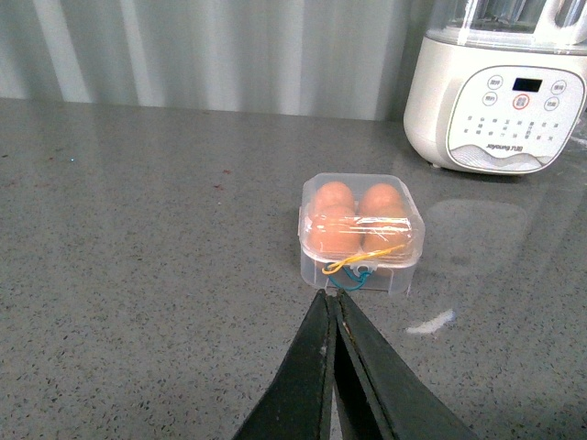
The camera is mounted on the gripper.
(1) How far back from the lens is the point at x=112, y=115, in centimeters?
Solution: I'd say 67.5 centimeters.
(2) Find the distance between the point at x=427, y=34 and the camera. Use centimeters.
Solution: Its depth is about 52.1 centimeters.
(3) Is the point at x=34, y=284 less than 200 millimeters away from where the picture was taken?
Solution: no
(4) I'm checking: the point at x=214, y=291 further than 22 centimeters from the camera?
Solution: yes
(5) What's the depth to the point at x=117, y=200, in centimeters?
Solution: Looks like 40.9 centimeters.
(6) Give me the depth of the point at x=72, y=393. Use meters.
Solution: I'd estimate 0.214 meters.
